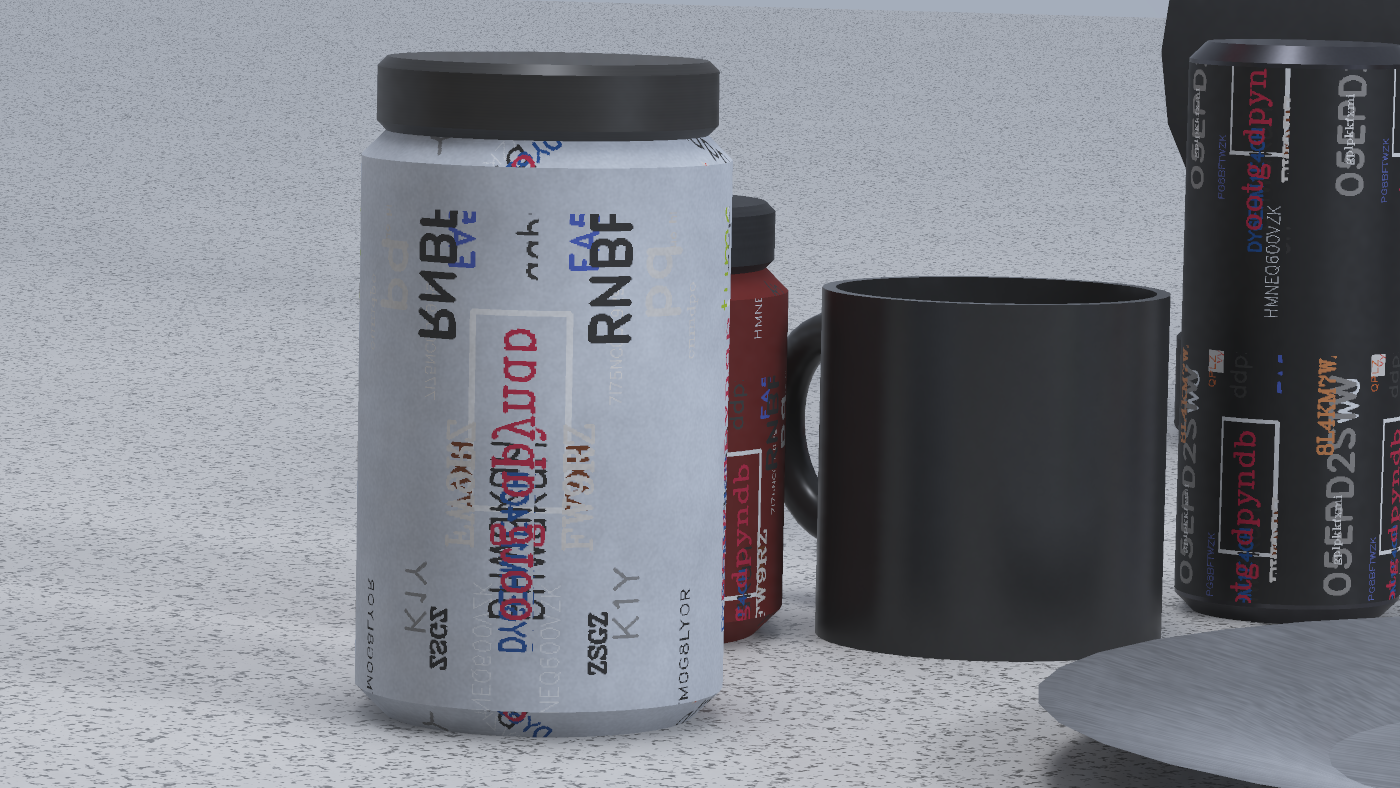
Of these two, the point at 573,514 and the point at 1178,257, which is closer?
the point at 573,514

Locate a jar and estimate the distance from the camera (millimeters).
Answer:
[543,393], 1060 millimeters

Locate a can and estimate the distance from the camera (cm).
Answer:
(1290, 332), 124.1 cm

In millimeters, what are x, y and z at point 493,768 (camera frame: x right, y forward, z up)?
(-40, 1036, -72)

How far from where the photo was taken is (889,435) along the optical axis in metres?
1.189

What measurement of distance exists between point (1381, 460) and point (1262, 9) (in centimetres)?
37.6

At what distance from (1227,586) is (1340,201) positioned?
93 mm

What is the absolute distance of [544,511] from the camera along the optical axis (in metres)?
1.063

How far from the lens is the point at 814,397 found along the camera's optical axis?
5.734 feet

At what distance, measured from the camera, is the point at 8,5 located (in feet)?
18.215

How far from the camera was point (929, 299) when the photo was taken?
125.0cm

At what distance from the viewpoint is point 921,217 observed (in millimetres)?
2613

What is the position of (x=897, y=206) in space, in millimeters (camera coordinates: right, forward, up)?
(99, 2690, 94)

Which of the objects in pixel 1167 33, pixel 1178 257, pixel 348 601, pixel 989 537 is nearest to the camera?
pixel 989 537

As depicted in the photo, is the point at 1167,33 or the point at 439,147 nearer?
the point at 439,147

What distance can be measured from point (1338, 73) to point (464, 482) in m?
0.273

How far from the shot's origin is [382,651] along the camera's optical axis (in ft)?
3.549

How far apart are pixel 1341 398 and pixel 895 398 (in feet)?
0.391

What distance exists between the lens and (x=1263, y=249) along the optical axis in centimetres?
124.1
